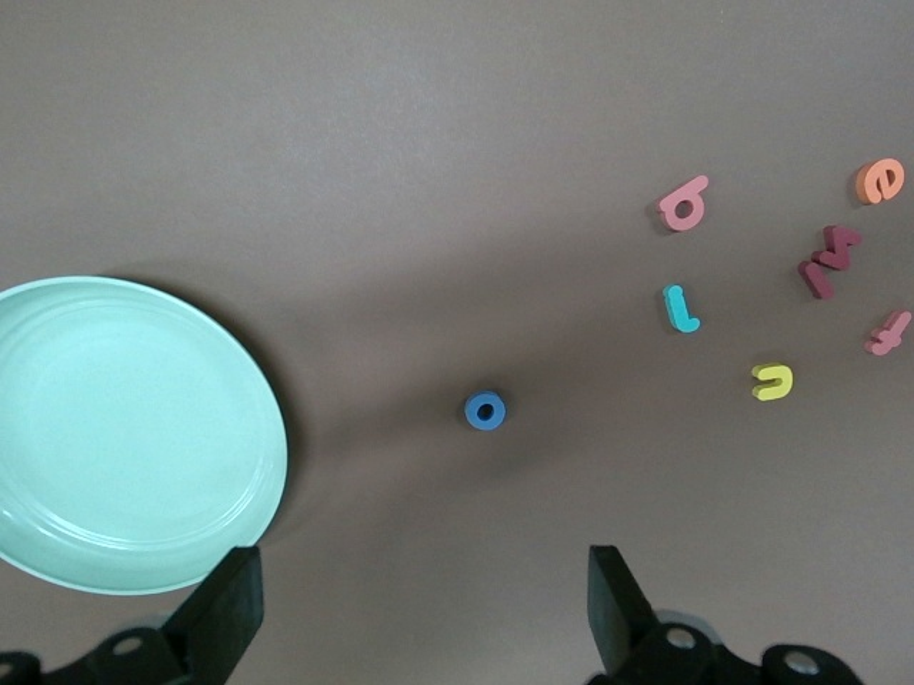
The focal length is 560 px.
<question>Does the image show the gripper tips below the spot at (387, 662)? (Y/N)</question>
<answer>N.</answer>
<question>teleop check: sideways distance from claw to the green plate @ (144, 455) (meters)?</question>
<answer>0.184 m left.</answer>
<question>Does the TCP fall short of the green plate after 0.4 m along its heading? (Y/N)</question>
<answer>N.</answer>
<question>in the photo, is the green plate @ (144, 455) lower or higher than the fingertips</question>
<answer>Higher.</answer>
